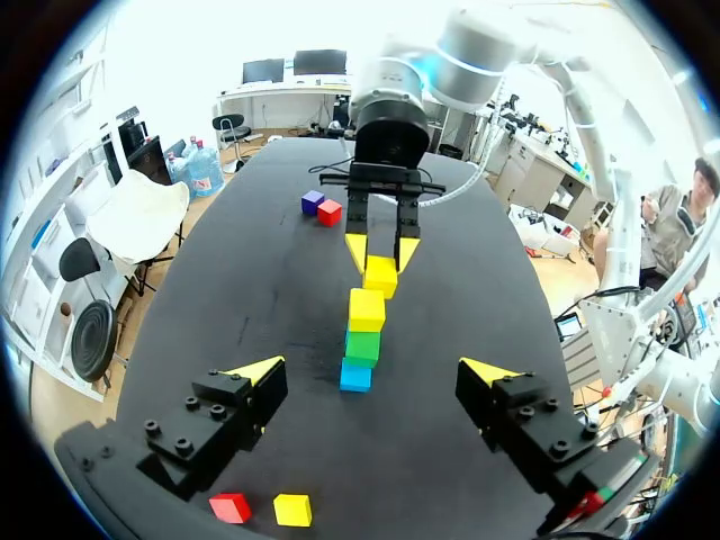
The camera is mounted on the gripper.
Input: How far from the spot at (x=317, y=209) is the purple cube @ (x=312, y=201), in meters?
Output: 0.019 meters
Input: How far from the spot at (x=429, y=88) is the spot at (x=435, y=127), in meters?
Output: 2.489 meters
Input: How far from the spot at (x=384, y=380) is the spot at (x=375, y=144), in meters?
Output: 0.250 meters
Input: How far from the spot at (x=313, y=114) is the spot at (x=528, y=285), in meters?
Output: 3.199 meters
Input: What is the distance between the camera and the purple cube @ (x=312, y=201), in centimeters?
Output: 38.8 centimeters
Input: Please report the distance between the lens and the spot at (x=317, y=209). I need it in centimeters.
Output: 38.6 centimeters
